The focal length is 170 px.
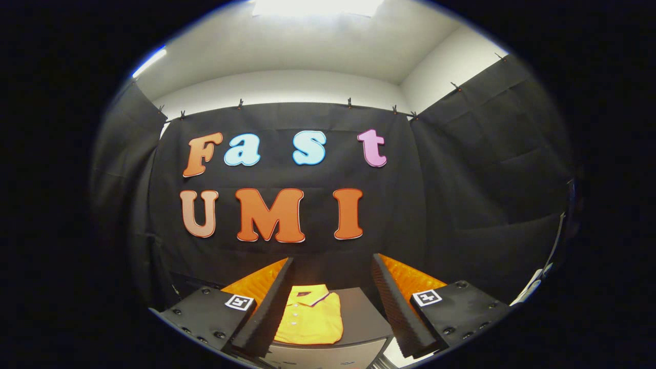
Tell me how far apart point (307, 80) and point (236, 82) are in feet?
2.39

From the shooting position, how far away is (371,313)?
350mm

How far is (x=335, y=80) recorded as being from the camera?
4.457 ft

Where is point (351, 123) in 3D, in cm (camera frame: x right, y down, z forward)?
(13.2, -53.6, 106.3)

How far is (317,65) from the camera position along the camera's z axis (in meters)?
1.37

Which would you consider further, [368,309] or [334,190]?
[334,190]

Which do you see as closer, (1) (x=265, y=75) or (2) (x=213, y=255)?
(2) (x=213, y=255)

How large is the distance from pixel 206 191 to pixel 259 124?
60.3 cm

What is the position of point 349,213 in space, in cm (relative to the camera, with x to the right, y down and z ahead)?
(9.3, 14.1, 90.2)

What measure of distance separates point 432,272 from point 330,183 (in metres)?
0.93

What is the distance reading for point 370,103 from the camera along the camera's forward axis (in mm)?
1284

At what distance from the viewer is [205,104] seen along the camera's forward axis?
3.218 feet

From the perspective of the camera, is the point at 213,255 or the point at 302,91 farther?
the point at 302,91

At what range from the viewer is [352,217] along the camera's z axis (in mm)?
900

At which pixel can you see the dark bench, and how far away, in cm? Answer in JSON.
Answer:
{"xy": [366, 315], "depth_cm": 34.4}

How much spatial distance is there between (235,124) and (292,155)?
1.753ft

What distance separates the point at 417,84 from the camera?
1342 mm

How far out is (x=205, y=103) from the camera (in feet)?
3.23

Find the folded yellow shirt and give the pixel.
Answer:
(310, 320)
